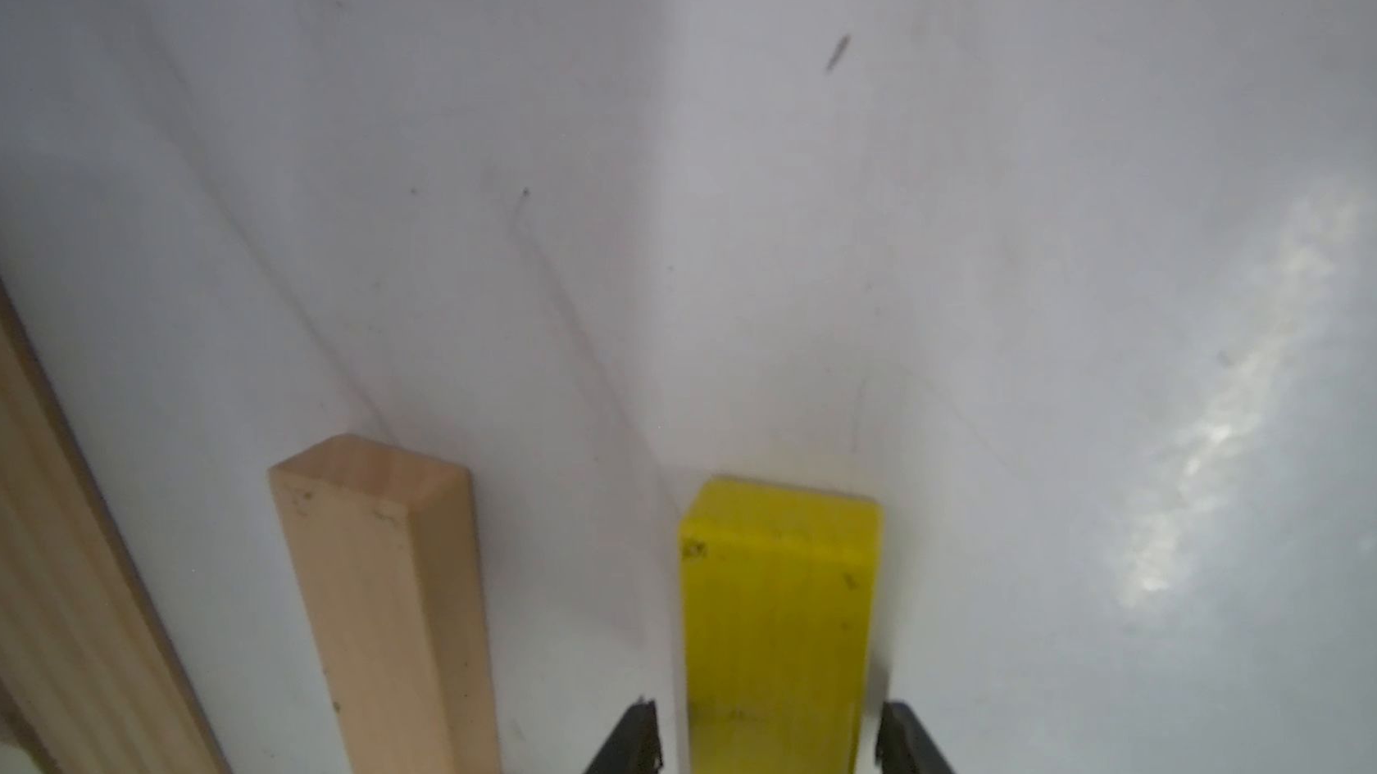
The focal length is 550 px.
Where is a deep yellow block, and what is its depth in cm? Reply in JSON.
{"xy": [779, 548], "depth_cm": 7.6}
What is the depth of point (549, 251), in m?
0.08
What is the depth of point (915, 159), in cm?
6.7
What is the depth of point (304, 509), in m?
0.10
